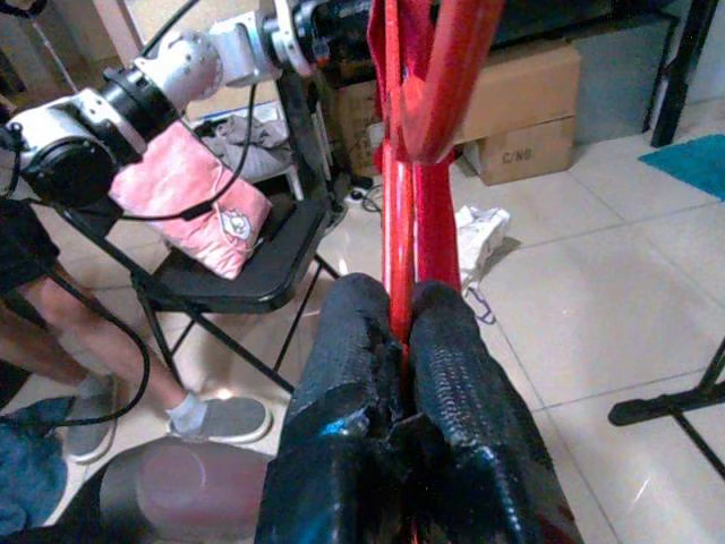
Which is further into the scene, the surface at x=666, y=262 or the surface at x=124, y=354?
The surface at x=666, y=262
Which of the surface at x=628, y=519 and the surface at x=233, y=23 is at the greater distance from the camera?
The surface at x=628, y=519
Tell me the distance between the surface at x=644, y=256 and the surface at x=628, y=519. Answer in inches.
26.7 in
